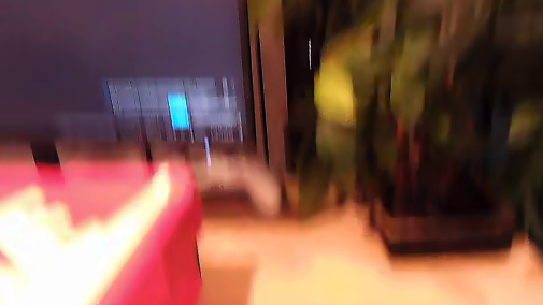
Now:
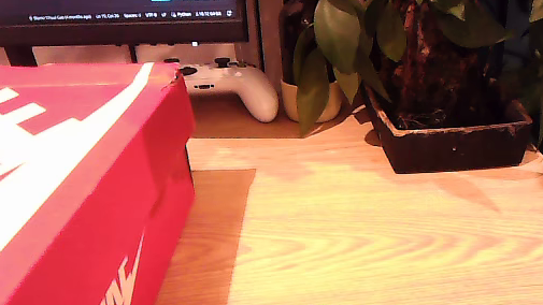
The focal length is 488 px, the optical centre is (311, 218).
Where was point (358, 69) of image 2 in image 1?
[355, 175]
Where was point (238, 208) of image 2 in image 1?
[242, 302]
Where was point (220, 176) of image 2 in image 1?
[226, 268]
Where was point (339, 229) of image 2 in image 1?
out of view
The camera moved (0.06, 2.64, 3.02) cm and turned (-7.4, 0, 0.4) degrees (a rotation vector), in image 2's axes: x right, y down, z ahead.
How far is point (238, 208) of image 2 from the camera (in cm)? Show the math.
In image 1: (242, 302)
Lens distortion: small
Corrected for the turn = (242, 302) rotated by (7.4, 0, -0.4) degrees = (243, 239)
Disparity in y = 239 - 208 = 31 px
Pixels from centre = 239 - 218 = 21 px
Depth = (focal length * move down - pixels from centre * move ahead) / disparity = (488 * 2.64 - 21 * 3.02) / 31 = (1288.32 - 63.42) / 31 = 1224.9 / 31 = 39.5 cm
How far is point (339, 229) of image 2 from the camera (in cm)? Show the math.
In image 1: out of view, so can't triangulate
Estimated depth ~ 36.9 cm
